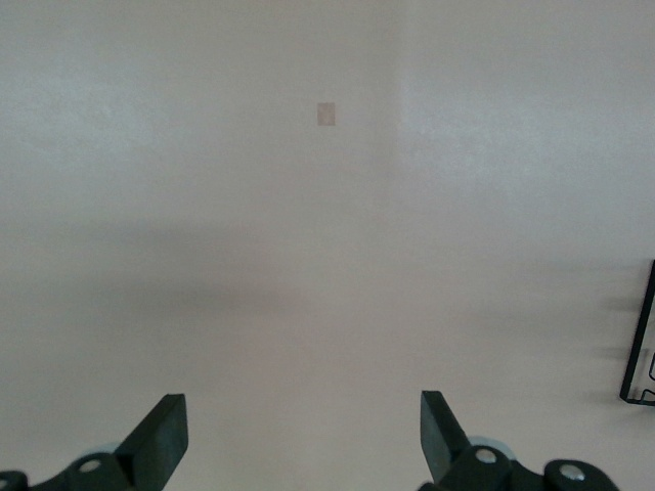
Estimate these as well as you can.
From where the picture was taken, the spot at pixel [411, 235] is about 0.565 meters away.
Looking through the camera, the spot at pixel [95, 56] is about 0.519 meters away.
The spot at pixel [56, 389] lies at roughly 0.606 meters from the camera.
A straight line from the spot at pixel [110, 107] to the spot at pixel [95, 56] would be 0.066 meters long.
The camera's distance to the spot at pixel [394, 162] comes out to 0.546 meters.
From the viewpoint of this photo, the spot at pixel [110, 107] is 0.531 meters away.
